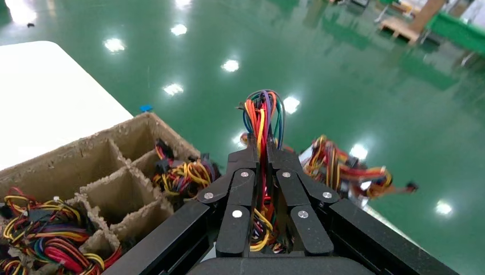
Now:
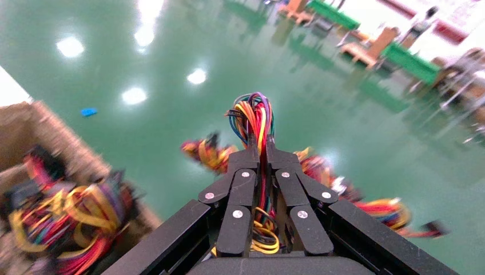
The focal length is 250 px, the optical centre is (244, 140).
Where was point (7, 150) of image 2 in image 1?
[136, 143]
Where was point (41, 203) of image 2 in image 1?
[171, 171]
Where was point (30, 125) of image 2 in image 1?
[149, 127]
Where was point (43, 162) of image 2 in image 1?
[162, 149]
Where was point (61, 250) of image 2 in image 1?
[184, 196]
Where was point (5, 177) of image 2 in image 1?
[146, 157]
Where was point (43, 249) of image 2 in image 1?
[179, 194]
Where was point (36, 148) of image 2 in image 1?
[159, 141]
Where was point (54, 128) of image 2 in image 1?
[164, 128]
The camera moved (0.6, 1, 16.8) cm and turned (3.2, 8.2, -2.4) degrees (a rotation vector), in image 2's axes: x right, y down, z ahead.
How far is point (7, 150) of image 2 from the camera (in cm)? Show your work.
Same point in image 1: (136, 143)
Lens distortion: small
Corrected for the turn = (136, 143) rotated by (-3.2, -8.2, 2.4) degrees = (90, 152)
Parallax in x = 90 - 7 = 83 px
Pixels from centre = 90 - 244 = -154 px
Depth = (focal length * move right - pixels from centre * move ahead) / parallax = (250 * 0.6 - (-154) * 16.8) / 83 = (150 - (-2587.2)) / 83 = 2737.2 / 83 = 33.0 cm
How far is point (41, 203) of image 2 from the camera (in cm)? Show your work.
Same point in image 1: (171, 171)
Lens distortion: small
Corrected for the turn = (171, 171) rotated by (-3.2, -8.2, 2.4) degrees = (128, 183)
Parallax in x = 128 - 41 = 87 px
Pixels from centre = 128 - 244 = -116 px
Depth = (focal length * move right - pixels from centre * move ahead) / parallax = (250 * 0.6 - (-116) * 16.8) / 87 = (150 - (-1948.8)) / 87 = 2098.8 / 87 = 24.1 cm
